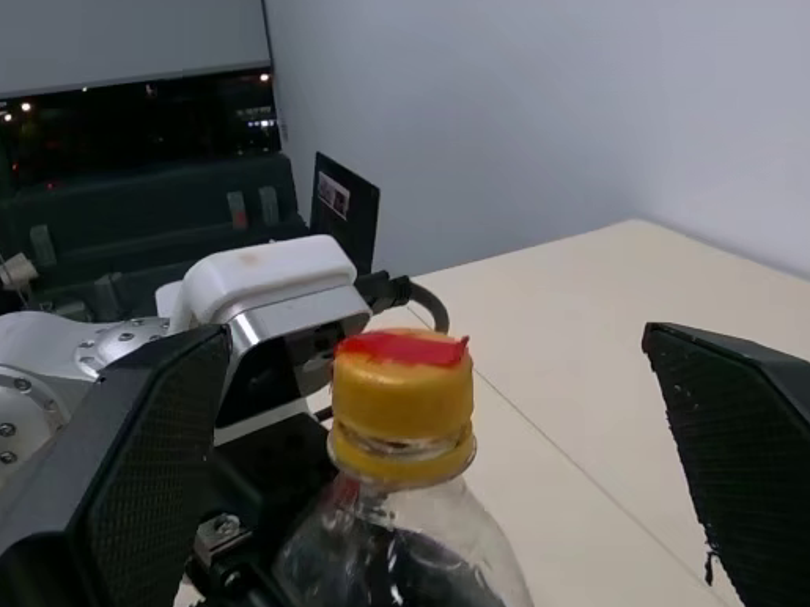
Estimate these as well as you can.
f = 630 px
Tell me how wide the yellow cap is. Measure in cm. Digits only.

2.6

